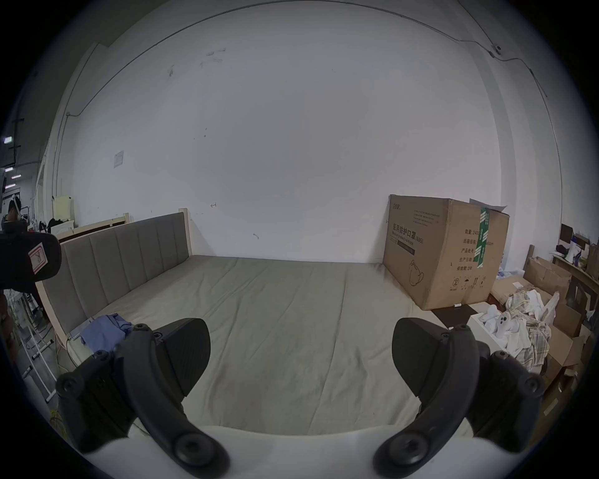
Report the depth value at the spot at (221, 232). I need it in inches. The depth is 49.0 in.
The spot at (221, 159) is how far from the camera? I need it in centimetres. 111.5 cm, roughly.
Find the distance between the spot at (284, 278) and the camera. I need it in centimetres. The depth is 95.4 cm.
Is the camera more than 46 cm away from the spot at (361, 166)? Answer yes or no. Yes.
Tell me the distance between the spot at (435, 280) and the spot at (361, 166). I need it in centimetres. My estimate is 83.4 cm.
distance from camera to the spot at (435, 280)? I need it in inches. Maybe 23.4 in.
